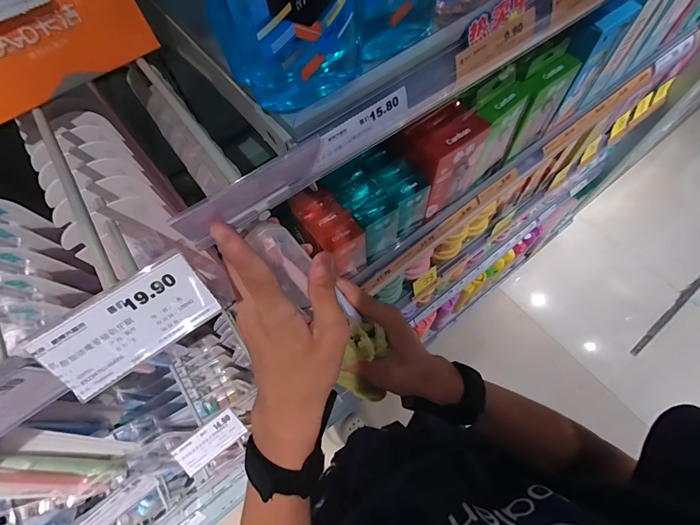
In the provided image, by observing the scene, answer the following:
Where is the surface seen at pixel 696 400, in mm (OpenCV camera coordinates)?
(1590, 632, 1595)

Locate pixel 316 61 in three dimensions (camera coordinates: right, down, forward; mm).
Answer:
(-20, -119, 206)

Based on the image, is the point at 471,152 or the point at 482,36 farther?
the point at 471,152

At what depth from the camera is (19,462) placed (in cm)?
27.2

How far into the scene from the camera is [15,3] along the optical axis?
218 mm

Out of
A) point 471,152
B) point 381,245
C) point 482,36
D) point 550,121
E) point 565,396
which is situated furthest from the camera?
point 565,396

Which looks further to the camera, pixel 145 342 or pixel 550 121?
pixel 550 121

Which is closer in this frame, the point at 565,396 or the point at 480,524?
the point at 480,524

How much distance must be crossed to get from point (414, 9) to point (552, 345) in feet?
5.36

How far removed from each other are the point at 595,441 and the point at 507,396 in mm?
95

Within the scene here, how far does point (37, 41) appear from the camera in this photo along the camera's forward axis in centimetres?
24.0

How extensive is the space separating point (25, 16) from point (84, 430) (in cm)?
35.8

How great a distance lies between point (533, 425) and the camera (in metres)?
0.36

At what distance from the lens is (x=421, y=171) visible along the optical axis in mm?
447

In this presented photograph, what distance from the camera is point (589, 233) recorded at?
69.72 inches

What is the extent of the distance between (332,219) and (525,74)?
314mm

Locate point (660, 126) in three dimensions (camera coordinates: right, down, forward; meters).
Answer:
(1.319, -0.579, 1.479)

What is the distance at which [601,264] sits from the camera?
1810 millimetres

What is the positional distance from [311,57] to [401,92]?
0.08m

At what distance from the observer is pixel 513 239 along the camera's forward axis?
1.22m

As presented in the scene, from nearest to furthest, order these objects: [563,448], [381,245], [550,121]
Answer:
[563,448]
[381,245]
[550,121]

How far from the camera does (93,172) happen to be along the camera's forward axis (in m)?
0.28

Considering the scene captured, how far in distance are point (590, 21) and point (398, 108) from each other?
364 mm
